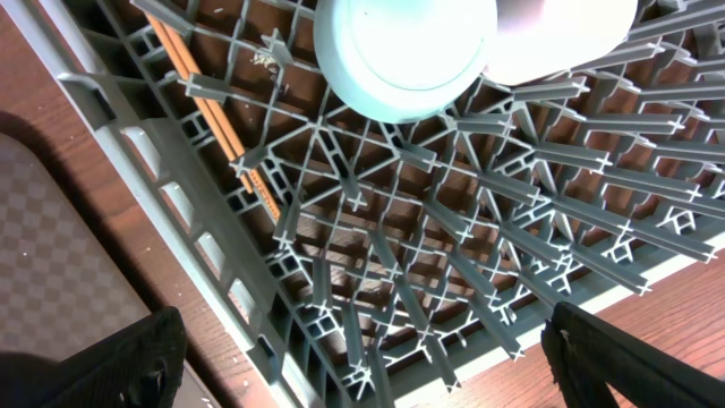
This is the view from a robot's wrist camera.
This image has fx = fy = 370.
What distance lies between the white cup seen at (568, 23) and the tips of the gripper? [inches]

8.2 inches

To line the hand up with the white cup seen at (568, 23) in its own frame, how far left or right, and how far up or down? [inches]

Right 4.5 inches, up 3.1 inches

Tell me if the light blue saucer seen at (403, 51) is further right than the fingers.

Yes

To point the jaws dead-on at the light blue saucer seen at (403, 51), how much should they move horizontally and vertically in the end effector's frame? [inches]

Right 1.0 inches, up 2.5 inches

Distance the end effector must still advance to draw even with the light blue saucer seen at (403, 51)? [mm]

155 millimetres

